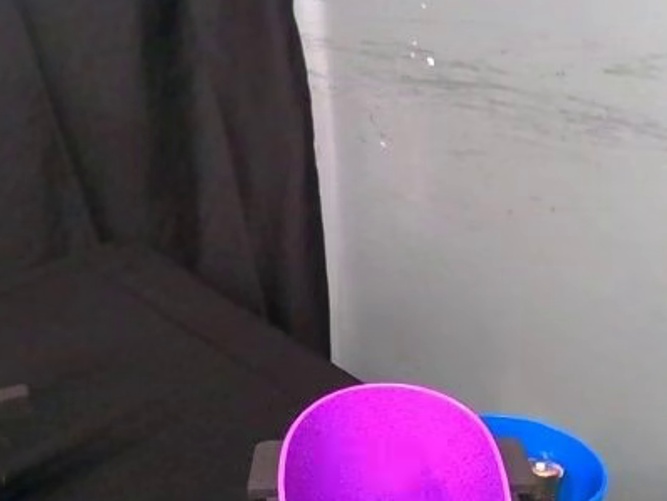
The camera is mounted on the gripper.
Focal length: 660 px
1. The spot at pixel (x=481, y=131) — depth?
716 mm
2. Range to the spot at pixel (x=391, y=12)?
748 mm
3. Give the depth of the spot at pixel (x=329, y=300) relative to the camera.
1031 mm
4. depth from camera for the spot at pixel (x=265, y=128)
858 mm
